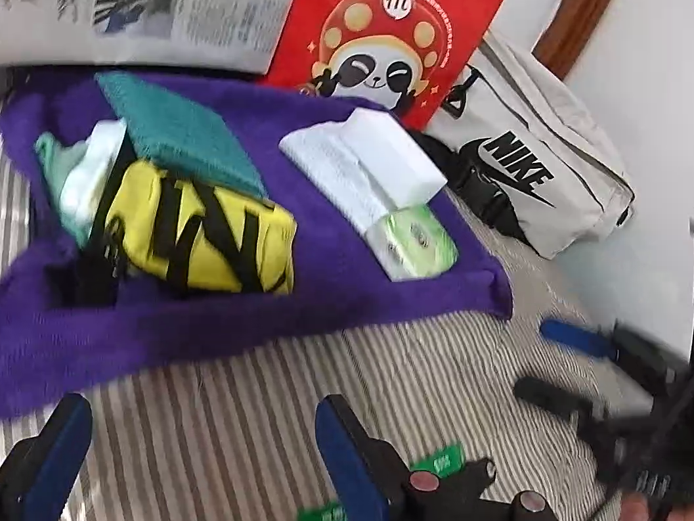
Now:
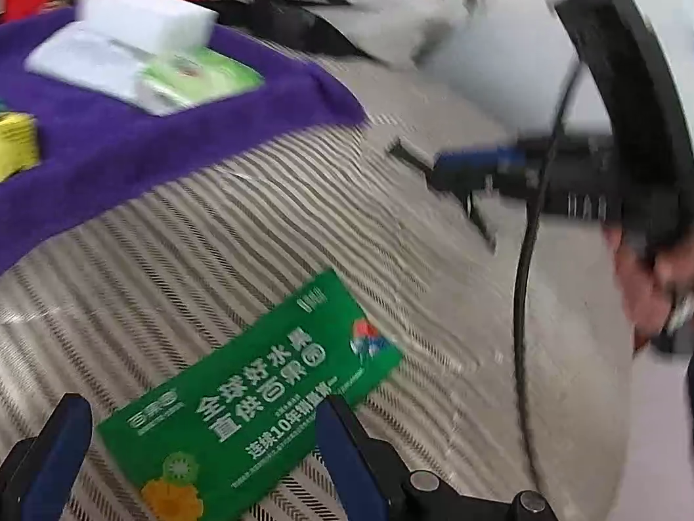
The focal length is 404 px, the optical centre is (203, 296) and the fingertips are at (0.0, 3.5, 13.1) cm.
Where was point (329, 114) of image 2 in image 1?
[490, 305]
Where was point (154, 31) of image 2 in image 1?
[405, 186]
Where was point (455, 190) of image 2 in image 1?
[542, 407]
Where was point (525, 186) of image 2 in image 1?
[612, 453]
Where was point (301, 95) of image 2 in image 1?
[481, 286]
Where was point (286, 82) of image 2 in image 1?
[477, 273]
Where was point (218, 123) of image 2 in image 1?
[424, 293]
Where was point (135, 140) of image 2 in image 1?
[375, 294]
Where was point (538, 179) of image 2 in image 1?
[624, 454]
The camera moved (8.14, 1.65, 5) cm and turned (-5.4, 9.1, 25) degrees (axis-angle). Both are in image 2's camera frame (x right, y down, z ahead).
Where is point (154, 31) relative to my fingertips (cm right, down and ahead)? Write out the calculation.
Same point in image 1: (405, 186)
Lens distortion: too large to triangulate
Depth by eye ≈ 21.7 cm
Right of the camera ≈ -3.1 cm
Down from the camera ≈ -16.9 cm
Offset = (right, down, depth) - fingertips = (-3.1, -16.9, 21.7) - (0.0, 3.5, 13.1) = (-3.1, -20.4, 8.6) cm
Between the fingers? no
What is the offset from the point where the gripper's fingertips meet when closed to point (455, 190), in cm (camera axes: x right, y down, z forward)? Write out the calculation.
Same point in image 1: (542, 407)
Lens distortion: too large to triangulate
Depth by eye ≈ 18.8 cm
Right of the camera ≈ 14.1 cm
Down from the camera ≈ -5.9 cm
Offset = (right, down, depth) - fingertips = (14.1, -5.9, 18.8) - (0.0, 3.5, 13.1) = (14.1, -9.4, 5.7) cm
Between the fingers? no
